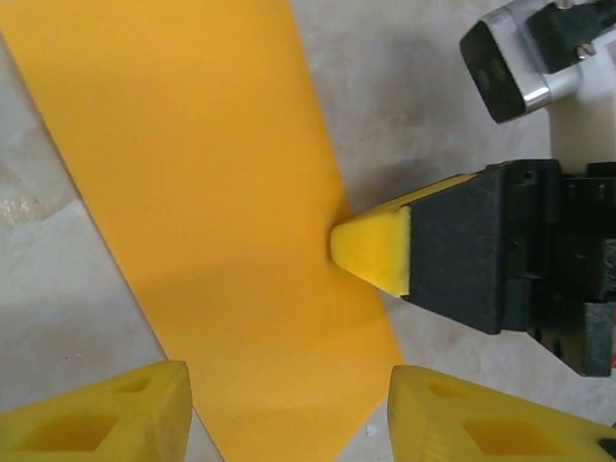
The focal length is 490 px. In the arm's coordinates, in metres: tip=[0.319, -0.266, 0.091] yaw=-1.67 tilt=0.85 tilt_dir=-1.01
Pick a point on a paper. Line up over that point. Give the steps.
Paper: pixel (166, 77)
Spot straight below the gripper: (127, 324)
Error right in the picture ≈ 0.011 m
Error up in the picture ≈ 0.079 m
Picture right, in the arm's axes = (cos(yaw), sin(yaw)) = (cos(-1.67), sin(-1.67)) = (-0.099, -0.995)
Picture up, in the arm's axes = (-sin(yaw), cos(yaw)) = (0.995, -0.099)
Move = error right * picture right + error up * picture up = 0.011 * (-0.099, -0.995) + 0.079 * (0.995, -0.099) = (0.078, -0.019) m
Target = tip + move = (0.319, -0.266) + (0.078, -0.019) = (0.397, -0.285) m
Length of the move = sqrt(0.078^2 + (-0.019)^2) = 0.080 m
Already lined up (within 0.02 m)? 0.080 >= 0.02, so no
